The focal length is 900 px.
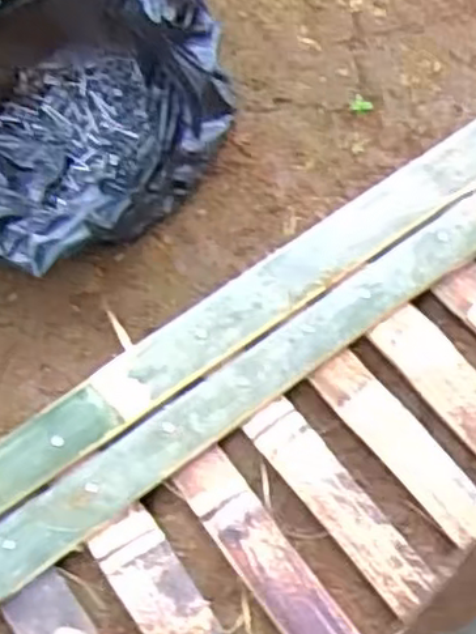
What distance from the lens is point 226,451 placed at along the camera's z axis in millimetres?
449

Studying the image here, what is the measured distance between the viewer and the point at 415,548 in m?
0.43

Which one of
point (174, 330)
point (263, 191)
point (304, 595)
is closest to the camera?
point (304, 595)

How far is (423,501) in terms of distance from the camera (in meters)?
0.43

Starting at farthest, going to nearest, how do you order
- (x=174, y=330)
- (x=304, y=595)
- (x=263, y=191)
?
(x=263, y=191) > (x=174, y=330) > (x=304, y=595)

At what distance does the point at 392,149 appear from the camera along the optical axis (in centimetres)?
53.0

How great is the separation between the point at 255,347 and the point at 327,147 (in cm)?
14.5

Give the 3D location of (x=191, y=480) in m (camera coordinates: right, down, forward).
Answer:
(-0.022, 0.079, 0.437)

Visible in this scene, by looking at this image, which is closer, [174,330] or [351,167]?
[174,330]

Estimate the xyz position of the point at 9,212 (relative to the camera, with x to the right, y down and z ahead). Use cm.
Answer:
(-11.9, -5.5, 47.1)

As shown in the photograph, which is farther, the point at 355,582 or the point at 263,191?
the point at 263,191

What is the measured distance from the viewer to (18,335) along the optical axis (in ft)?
1.59

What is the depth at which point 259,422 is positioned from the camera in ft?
1.46

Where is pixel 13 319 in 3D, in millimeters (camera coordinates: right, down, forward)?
(-121, 1, 489)

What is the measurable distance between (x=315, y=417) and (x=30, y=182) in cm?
20.5

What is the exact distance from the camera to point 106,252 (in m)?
0.50

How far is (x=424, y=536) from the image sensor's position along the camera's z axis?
1.421 feet

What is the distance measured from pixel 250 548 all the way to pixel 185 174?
0.21 meters

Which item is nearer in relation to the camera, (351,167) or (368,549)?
(368,549)

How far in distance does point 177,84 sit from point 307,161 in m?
0.11

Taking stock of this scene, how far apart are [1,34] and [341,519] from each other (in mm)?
342

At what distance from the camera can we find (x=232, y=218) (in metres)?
0.51
